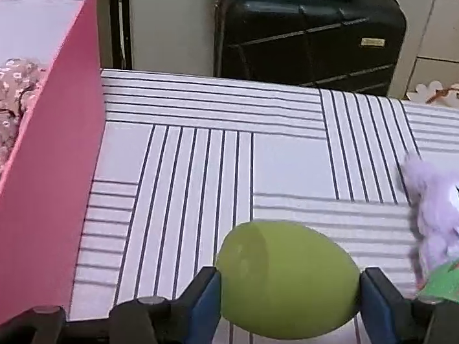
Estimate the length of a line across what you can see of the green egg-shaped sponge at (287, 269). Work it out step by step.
True size ≈ 3.6 cm
Edge pixels: (287, 221), (287, 339)
Apparent size = 339 - 221 = 118 px
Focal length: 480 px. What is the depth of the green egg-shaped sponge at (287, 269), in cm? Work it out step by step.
Distance from the camera = focal length × true size / apparent size = 480 × 3.6 / 118 = 14.6 cm
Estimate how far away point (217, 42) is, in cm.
88.6
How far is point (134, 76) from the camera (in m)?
0.36
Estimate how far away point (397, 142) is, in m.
0.35
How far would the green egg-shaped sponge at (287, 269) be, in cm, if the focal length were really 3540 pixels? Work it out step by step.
Distance from the camera = focal length × true size / apparent size = 3540 × 3.6 / 118 = 108.0 cm
